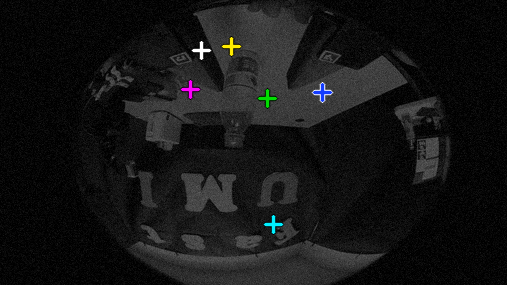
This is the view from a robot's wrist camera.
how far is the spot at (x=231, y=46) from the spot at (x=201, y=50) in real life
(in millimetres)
179
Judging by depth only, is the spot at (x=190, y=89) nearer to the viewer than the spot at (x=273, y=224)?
yes
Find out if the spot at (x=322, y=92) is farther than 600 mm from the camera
no
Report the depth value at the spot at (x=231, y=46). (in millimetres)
187
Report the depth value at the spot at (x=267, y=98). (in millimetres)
438
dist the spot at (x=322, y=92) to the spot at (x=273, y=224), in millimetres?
978
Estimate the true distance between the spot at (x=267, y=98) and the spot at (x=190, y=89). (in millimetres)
270
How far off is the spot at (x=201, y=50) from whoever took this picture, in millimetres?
67
